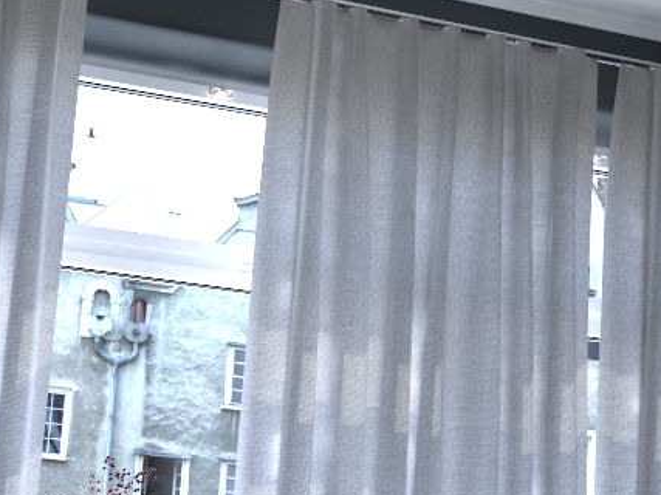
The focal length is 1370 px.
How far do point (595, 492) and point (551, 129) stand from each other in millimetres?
904

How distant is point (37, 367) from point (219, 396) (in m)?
0.63

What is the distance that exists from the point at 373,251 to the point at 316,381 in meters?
0.35

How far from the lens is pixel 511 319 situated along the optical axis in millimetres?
3276

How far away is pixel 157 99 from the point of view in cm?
357

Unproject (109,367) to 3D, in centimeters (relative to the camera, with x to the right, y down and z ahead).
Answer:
(-55, 30, 337)

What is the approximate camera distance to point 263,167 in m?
3.22

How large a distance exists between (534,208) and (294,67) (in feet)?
2.24

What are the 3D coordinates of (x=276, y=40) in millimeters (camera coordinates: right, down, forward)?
(-128, -480, 3293)

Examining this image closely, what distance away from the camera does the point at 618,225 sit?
346cm

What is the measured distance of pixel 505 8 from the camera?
3698mm

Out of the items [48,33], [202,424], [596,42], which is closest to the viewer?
[48,33]

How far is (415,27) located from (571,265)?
68cm

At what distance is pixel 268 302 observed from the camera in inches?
123

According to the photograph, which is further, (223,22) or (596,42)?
(596,42)

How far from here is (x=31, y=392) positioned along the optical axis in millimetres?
2894

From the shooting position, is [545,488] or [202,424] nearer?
[545,488]

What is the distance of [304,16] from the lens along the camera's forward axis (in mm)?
3317

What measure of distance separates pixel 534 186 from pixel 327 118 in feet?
1.83

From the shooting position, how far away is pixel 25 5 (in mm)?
3122

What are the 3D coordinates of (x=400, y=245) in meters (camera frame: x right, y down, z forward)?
(0.16, 0.00, 3.21)

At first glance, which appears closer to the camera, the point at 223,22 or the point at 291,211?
the point at 291,211

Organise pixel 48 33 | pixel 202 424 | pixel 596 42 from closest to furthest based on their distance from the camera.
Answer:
pixel 48 33 → pixel 202 424 → pixel 596 42
